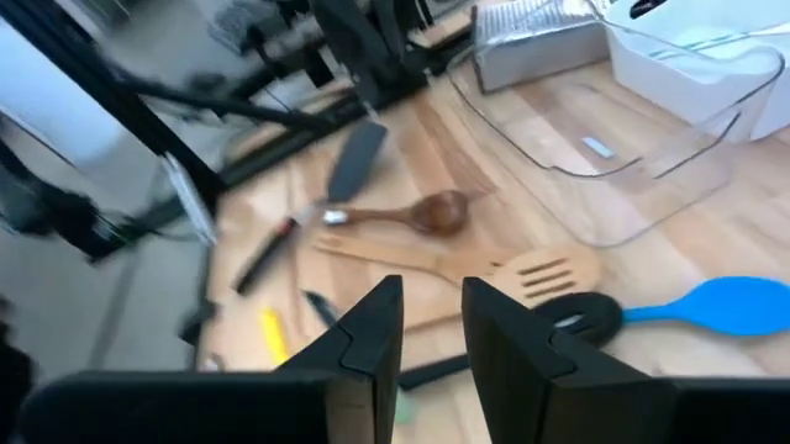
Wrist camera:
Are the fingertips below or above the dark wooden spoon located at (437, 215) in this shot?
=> below
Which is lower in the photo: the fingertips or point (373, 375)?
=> point (373, 375)
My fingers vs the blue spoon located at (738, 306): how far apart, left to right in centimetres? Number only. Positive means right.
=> +22.6
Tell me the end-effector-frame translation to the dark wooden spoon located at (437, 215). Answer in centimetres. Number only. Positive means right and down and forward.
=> (+3.4, +9.1, +32.3)
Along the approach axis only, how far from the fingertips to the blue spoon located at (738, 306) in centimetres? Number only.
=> 14.3
